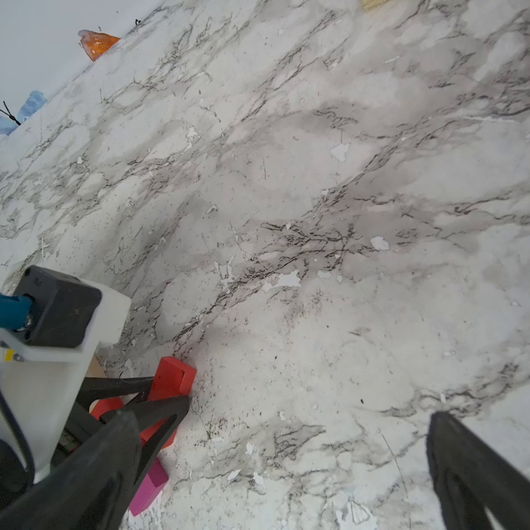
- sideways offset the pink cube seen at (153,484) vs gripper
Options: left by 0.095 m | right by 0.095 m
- left by 0.095 m
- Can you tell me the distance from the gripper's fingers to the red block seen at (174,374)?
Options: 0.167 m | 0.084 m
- 0.167 m
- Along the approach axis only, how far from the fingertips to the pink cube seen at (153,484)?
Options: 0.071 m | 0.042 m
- 0.071 m
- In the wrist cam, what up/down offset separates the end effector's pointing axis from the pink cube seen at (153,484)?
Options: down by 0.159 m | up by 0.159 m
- down by 0.159 m
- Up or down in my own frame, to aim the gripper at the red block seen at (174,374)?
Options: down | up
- down
